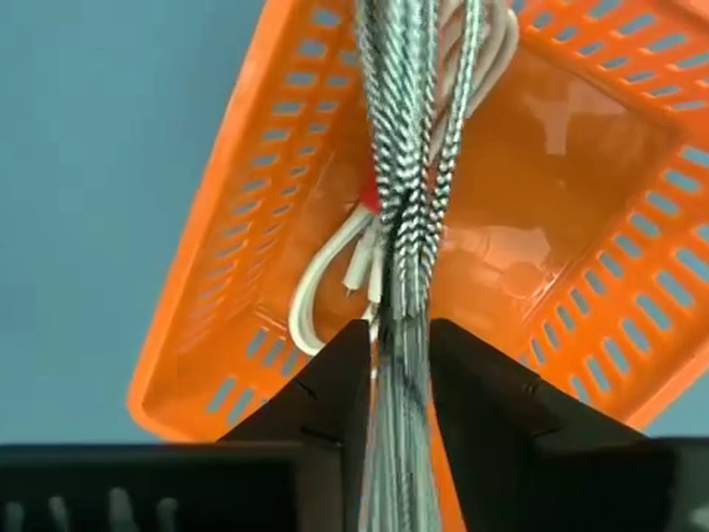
Prompt: Depth estimate for the point at column 14, row 244, please. Answer in centimeters.
Response: Roughly 19.9 centimeters.

Prompt: Measure the point at column 14, row 83 to the orange tray at column 603, row 194, straight line. Answer in centimeters.
Response: Roughly 20.3 centimeters.

Prompt: I need to know if the point at column 210, row 39 is closer than 30 centimeters to the camera. Yes or no?
Response: Yes.

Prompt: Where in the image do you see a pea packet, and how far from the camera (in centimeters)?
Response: I don't see the pea packet anywhere in the frame.

